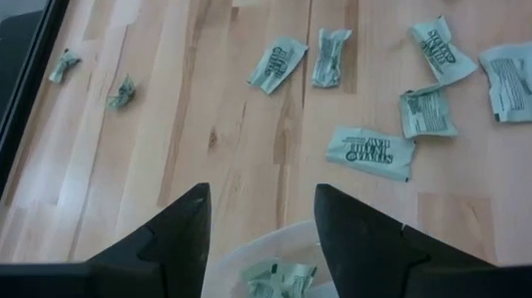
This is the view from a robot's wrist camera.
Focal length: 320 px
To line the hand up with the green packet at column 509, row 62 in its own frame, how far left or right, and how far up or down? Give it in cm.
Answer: 19 right, 3 up
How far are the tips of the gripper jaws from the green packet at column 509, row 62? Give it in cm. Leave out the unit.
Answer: 24
